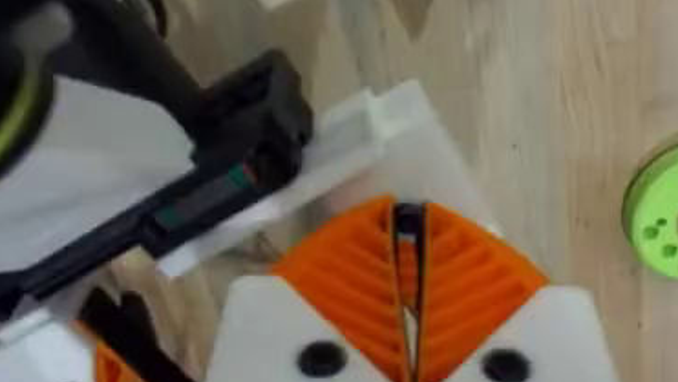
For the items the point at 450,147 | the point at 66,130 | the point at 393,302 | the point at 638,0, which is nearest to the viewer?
the point at 66,130

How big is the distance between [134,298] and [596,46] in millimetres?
313

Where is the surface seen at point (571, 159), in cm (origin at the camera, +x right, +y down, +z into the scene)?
(13.7, -1.8, 38.5)

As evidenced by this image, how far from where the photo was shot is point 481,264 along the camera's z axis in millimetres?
169

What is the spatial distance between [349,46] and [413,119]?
18.0cm

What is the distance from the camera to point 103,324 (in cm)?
23.3

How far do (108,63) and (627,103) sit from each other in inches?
11.62

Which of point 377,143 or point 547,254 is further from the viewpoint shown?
point 547,254

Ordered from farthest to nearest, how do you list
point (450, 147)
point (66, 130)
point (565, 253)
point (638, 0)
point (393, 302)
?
point (565, 253), point (638, 0), point (450, 147), point (393, 302), point (66, 130)

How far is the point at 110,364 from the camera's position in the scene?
0.777ft

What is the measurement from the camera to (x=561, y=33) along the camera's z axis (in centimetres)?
35.2

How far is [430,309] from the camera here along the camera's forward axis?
16.2 cm

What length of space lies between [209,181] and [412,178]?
57 millimetres

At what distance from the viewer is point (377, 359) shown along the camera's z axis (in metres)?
0.15

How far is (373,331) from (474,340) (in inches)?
0.90

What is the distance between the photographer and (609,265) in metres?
0.42

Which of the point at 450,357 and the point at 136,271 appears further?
the point at 136,271

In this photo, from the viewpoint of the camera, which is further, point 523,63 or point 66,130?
point 523,63

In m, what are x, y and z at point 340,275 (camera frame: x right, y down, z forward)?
(0.001, 0.021, 0.168)

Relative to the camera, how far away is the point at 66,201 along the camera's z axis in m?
0.15

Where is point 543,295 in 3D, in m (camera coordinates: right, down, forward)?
(0.049, 0.025, 0.157)

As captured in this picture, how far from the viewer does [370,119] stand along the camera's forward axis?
0.19 m

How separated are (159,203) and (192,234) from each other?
0.01m
